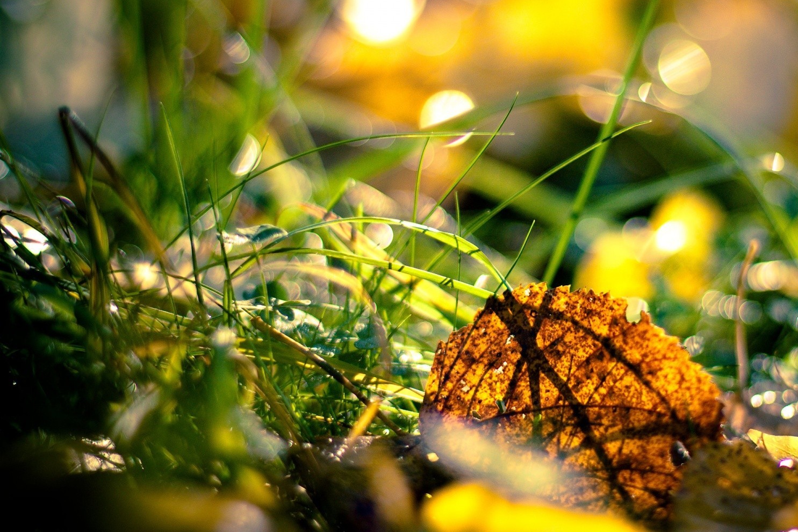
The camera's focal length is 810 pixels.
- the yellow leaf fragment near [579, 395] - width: 50 mm.
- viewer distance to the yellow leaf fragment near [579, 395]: 142 mm.
